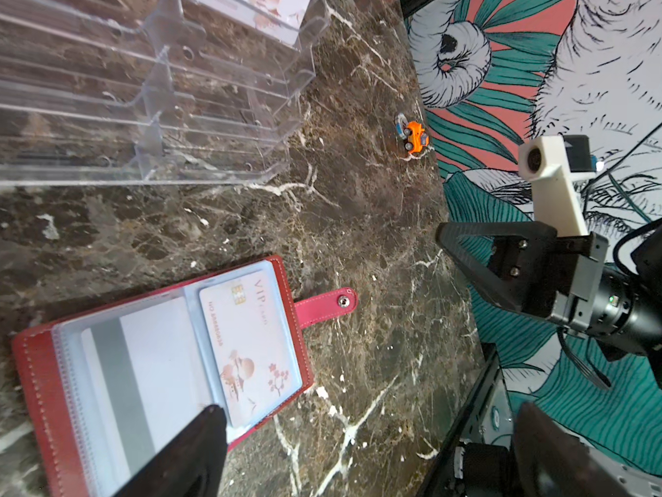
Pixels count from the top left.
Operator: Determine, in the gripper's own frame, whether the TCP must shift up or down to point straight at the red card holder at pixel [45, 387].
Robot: down
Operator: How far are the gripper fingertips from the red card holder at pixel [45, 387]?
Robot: 6.0in
